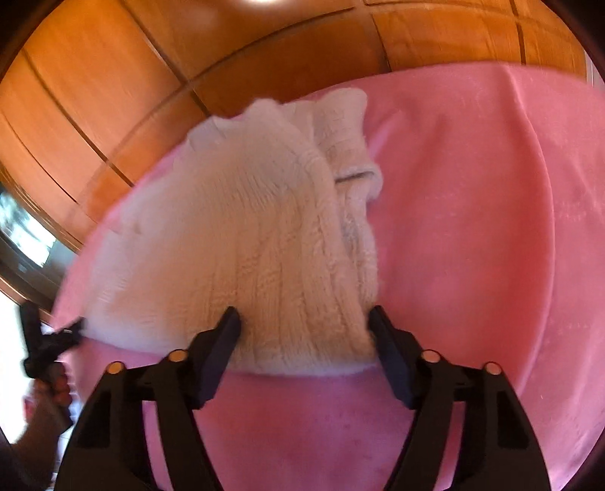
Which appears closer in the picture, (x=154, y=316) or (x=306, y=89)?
(x=154, y=316)

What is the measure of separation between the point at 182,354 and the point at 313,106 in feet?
0.78

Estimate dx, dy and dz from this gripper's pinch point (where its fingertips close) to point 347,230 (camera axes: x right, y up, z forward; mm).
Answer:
(26, 51, 7)

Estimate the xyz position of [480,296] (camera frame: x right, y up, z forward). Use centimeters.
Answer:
(10.0, -2.4, 10.1)

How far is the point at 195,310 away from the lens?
149 mm

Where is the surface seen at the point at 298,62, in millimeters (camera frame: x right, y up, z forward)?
(-6, 363, 331)

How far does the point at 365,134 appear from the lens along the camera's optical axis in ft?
0.69

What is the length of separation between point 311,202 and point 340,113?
0.11 m

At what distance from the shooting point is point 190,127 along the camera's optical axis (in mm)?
454

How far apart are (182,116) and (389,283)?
0.56 m

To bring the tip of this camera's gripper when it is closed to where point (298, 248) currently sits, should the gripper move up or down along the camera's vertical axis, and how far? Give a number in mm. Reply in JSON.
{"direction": "up", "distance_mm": 40}

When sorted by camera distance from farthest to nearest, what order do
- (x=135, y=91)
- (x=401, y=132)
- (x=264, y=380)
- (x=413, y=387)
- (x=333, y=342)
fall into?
1. (x=135, y=91)
2. (x=401, y=132)
3. (x=264, y=380)
4. (x=333, y=342)
5. (x=413, y=387)

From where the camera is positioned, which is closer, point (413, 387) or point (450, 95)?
point (413, 387)

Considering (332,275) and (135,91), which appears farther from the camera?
(135,91)

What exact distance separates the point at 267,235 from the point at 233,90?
418 mm

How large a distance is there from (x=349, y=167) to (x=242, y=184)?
95 millimetres

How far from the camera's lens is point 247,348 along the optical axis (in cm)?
12.1

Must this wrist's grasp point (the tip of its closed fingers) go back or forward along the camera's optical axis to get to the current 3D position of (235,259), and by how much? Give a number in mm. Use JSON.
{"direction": "forward", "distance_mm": 29}

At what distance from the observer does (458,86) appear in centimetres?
20.0

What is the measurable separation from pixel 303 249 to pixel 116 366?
0.369 feet

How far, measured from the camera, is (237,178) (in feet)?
0.67

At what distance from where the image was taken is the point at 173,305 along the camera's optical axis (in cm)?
16.2

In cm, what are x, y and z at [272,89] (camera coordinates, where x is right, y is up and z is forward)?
(-5.9, 33.3, 38.4)

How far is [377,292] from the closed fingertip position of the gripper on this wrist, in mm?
45

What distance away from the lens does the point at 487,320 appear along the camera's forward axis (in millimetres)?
93

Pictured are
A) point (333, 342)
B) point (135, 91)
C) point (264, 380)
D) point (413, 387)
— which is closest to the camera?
point (413, 387)

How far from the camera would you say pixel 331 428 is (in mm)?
97
